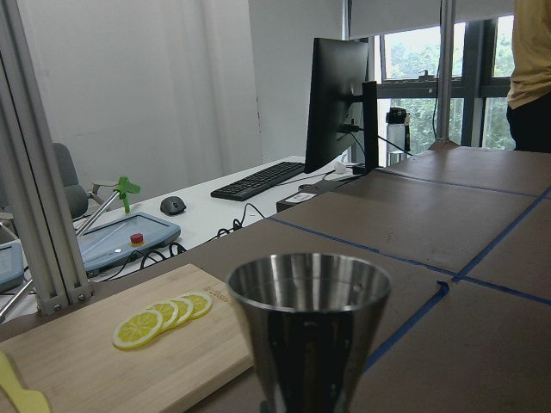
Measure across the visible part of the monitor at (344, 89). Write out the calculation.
Physical size ≈ 30.8 cm
Endpoints: (340, 153), (348, 41)
Apparent size = √((348 − 340)² + (153 − 41)²) = 112 px
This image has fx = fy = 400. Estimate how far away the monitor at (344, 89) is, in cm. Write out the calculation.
Distance = focal length × physical size ÷ apparent size = 400 × 30.8 ÷ 112 = 110.0 cm
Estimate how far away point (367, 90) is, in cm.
112.1
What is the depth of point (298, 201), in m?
1.029
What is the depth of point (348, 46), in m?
1.069
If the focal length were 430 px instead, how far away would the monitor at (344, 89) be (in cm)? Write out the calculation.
Distance = focal length × physical size ÷ apparent size = 430 × 30.8 ÷ 112 = 118.2 cm
